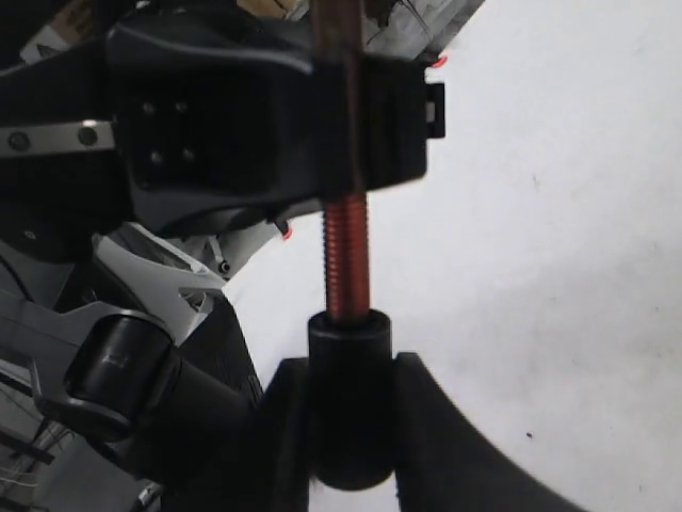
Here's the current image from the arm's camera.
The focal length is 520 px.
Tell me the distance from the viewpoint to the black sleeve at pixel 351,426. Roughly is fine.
Its depth is about 0.10 m.
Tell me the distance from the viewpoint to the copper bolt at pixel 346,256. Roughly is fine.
Its depth is about 0.10 m.
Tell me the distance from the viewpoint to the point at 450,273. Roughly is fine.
Its depth is about 0.44 m.
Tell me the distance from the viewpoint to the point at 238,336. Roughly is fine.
Its depth is about 0.62 m.
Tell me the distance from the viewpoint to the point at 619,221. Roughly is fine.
Its depth is about 0.36 m.
